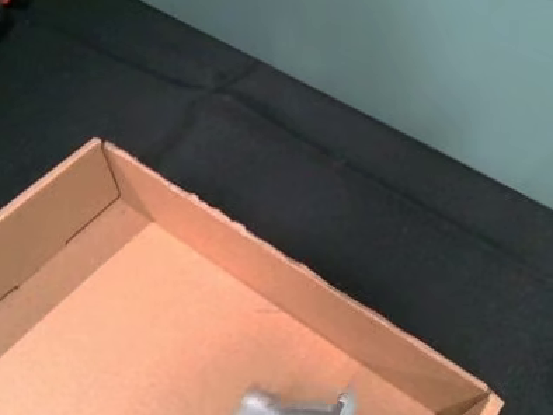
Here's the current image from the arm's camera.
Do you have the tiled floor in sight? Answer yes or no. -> no
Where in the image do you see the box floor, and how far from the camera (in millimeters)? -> column 84, row 387, 222 millimeters
